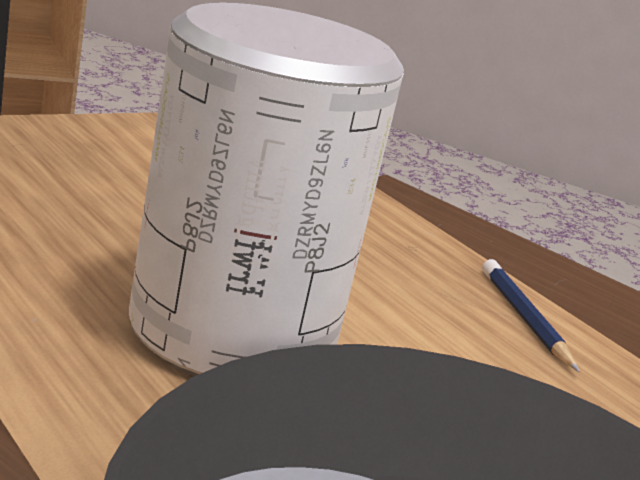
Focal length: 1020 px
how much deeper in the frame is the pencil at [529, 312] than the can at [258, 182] Approx. 116 millimeters
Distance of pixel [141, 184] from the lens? Approx. 469 millimeters
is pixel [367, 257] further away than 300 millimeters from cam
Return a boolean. True
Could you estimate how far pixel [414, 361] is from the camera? Approx. 323 millimeters
